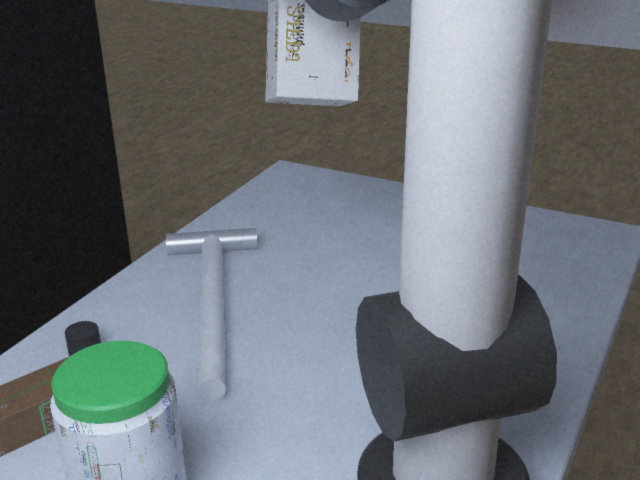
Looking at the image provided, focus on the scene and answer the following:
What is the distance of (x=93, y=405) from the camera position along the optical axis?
1.831 ft

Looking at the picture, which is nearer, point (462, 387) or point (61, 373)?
point (462, 387)

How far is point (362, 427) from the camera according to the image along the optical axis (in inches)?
29.00

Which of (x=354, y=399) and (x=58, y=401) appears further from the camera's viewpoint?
(x=354, y=399)

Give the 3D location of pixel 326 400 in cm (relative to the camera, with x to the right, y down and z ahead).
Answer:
(0.6, 14.9, 77.1)

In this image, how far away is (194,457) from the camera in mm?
707

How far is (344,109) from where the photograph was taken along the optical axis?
3951 millimetres

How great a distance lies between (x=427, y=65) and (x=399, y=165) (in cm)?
289.1

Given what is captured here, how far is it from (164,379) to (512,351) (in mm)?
240

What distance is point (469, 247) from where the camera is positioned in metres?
0.50

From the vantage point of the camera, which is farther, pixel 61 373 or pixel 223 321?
pixel 223 321

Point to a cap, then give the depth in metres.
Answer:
[81, 336], 0.820 metres

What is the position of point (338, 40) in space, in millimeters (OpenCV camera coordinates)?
(17, -184, 769)

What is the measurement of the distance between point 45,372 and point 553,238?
62.8cm

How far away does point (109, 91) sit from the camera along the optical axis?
4.26 metres

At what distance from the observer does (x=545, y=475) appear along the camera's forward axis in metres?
0.68

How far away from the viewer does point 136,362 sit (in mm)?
600

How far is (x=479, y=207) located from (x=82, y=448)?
0.31 metres
